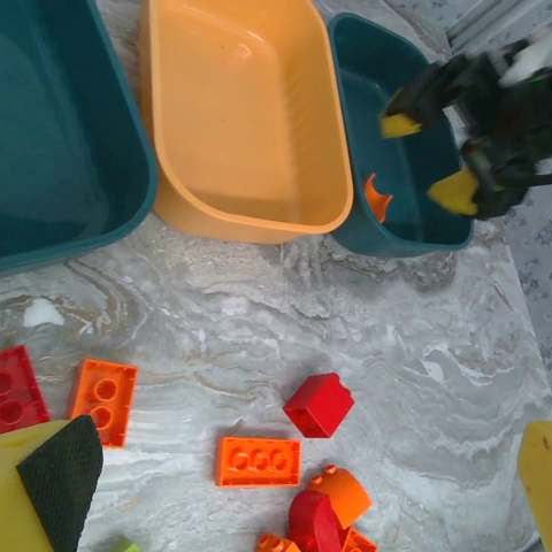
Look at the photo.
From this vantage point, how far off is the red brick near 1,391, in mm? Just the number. 235
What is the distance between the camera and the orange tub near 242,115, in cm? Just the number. 40.5
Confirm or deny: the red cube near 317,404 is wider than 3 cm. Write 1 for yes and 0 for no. 1
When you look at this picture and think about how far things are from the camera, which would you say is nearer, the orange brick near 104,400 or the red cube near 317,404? orange brick
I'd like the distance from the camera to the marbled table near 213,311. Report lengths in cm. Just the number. 34.1
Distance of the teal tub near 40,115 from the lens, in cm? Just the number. 30.2
